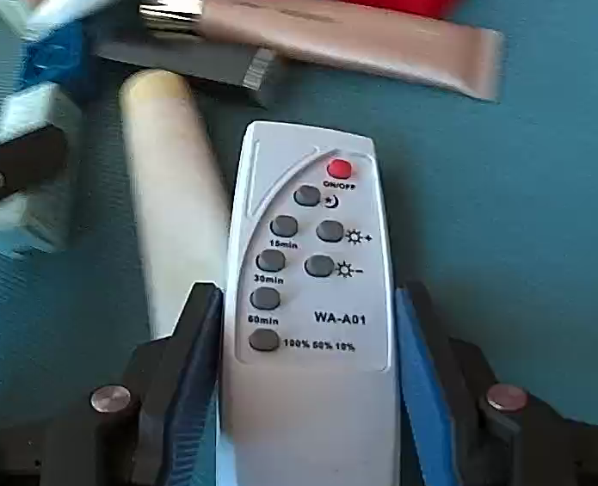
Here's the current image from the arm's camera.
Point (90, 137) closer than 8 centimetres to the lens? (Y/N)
N.
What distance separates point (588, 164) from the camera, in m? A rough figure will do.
0.13 metres.
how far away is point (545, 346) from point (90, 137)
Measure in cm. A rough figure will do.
17 centimetres.
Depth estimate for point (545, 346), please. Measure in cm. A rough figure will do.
12 centimetres.
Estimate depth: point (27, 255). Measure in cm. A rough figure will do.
17 centimetres.
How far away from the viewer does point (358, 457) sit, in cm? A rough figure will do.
10 centimetres.
